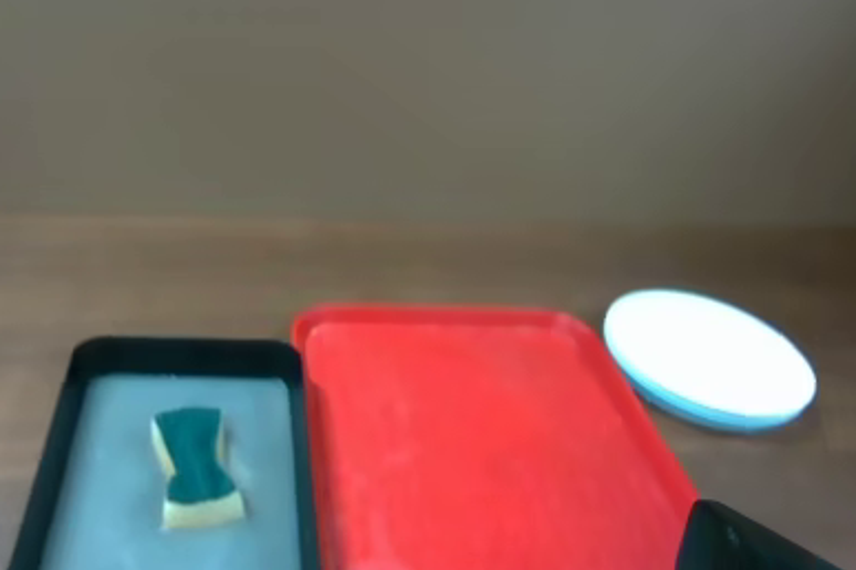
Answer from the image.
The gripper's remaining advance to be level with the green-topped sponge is 30.1cm.
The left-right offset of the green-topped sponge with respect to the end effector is 8.2cm to the left.
